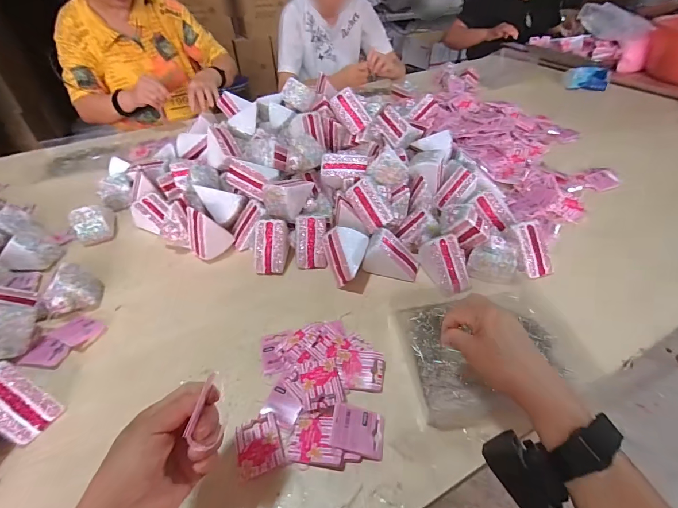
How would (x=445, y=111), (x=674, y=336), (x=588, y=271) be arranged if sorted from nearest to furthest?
1. (x=588, y=271)
2. (x=445, y=111)
3. (x=674, y=336)

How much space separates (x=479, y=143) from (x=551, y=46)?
104.2cm

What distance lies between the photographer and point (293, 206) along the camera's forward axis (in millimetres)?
599

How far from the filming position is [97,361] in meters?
0.473

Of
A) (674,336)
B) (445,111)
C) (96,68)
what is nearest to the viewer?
(445,111)

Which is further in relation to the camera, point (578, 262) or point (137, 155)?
point (137, 155)

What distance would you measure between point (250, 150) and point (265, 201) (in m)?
0.153

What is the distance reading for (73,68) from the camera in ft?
3.391

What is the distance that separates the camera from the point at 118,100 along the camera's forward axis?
3.340ft

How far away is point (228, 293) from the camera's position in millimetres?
561

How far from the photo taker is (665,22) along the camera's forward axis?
115.8 cm

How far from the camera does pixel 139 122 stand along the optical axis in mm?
1176

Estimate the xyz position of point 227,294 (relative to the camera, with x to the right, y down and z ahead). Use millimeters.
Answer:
(-176, 65, 559)

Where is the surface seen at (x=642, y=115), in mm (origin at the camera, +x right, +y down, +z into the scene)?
(1008, -459, 1088)

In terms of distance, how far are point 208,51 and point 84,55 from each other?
353 millimetres

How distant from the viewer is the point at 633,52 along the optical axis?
1.231 metres

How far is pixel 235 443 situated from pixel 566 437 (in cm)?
31.9

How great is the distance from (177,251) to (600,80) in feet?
4.734

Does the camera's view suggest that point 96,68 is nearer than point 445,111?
No

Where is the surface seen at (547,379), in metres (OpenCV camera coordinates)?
(0.182, 0.109, 0.296)

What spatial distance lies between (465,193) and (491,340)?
375mm

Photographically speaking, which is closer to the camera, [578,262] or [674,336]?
[578,262]

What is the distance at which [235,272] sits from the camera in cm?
59.3
